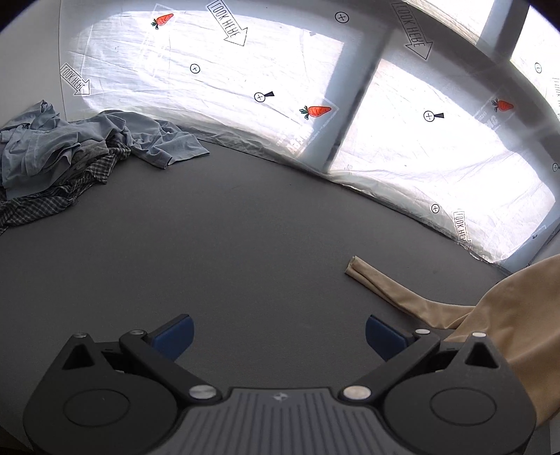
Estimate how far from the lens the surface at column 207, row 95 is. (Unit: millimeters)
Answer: ~574 millimeters
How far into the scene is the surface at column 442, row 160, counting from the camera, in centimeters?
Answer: ~54.3 centimeters
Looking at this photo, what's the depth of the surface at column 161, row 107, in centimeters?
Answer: ~61.2 centimeters
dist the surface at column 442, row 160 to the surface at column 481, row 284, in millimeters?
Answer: ~380 millimeters
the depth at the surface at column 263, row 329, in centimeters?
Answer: ~35.1 centimeters
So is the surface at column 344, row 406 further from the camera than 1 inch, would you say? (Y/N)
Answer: Y
